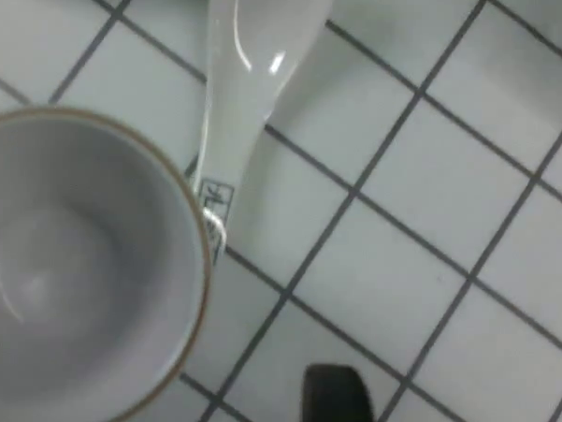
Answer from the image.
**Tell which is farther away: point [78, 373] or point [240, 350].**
My answer is point [240, 350].

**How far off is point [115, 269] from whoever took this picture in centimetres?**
26cm or so.

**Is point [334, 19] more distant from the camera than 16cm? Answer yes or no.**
Yes

